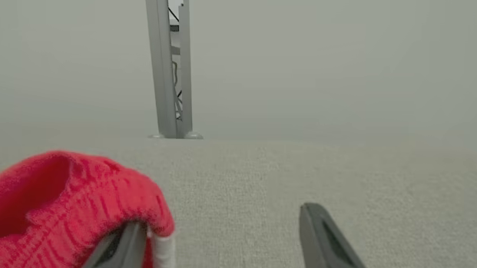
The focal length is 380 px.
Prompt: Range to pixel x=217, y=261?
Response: 9.7 inches.

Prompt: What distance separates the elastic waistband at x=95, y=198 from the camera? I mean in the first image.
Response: 3.7 inches.

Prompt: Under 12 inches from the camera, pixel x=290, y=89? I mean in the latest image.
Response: No.

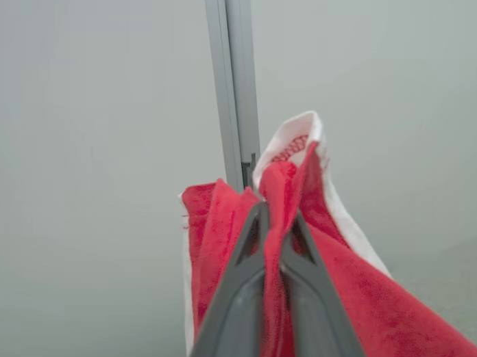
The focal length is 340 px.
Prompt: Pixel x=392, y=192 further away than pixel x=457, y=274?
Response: Yes.

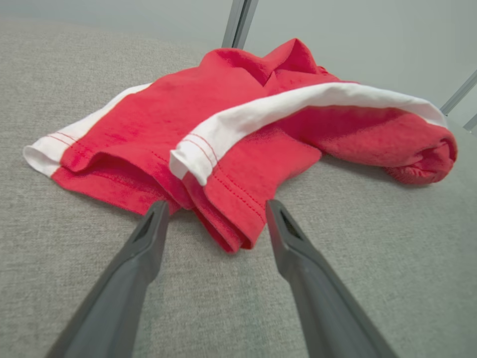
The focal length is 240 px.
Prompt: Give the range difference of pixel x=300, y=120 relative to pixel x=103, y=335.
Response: 5.1 inches.

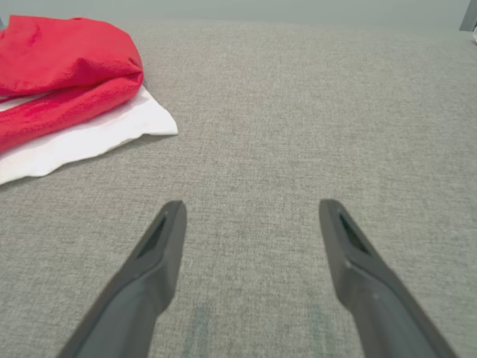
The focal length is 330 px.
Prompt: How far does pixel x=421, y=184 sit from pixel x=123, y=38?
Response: 9.0 inches.

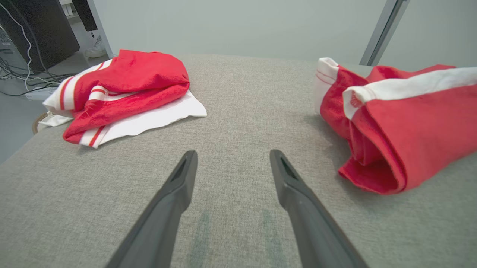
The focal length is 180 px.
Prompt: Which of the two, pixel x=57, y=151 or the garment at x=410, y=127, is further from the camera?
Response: Pixel x=57, y=151.

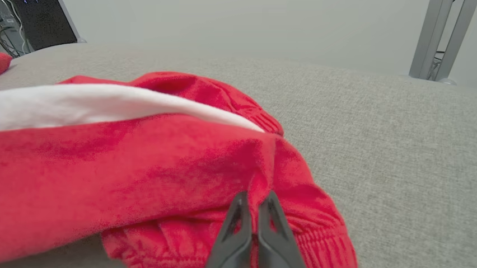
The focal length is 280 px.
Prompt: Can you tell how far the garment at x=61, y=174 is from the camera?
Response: 4.6 inches.

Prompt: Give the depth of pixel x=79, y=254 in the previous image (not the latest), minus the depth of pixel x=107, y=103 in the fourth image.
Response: -4.0 inches.

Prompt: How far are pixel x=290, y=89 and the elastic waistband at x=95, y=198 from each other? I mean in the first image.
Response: 25.1 inches.

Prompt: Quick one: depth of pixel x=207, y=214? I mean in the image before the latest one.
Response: 5.5 inches.

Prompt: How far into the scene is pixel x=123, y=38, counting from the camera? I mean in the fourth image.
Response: 10.0 inches.

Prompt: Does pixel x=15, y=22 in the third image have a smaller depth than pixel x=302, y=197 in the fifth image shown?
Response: No.

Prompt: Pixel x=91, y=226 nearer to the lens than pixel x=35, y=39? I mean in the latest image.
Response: Yes.

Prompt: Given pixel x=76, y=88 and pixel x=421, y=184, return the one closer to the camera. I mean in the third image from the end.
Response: Pixel x=421, y=184.

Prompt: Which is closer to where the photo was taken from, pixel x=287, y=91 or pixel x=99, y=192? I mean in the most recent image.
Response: Pixel x=99, y=192.

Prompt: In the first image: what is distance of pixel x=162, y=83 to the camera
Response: 27.6 inches.

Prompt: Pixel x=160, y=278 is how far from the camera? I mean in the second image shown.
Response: 23.4 inches.

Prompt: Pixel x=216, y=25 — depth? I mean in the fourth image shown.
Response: 14.5 inches.

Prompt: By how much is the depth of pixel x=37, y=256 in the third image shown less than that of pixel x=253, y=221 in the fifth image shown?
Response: 1.4 inches.

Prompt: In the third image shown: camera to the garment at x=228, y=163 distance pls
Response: 4.9 inches.

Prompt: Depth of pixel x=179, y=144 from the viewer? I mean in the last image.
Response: 4.5 inches.

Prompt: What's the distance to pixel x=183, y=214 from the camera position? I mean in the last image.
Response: 4.6 inches.

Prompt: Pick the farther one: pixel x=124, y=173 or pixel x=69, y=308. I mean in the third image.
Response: Pixel x=124, y=173.

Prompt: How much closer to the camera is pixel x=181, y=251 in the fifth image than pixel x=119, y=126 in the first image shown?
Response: 23.6 inches.

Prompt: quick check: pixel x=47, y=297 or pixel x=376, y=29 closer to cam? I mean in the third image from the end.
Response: Pixel x=47, y=297.

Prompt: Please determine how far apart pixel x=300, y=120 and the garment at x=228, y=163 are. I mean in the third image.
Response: 3.3 inches.

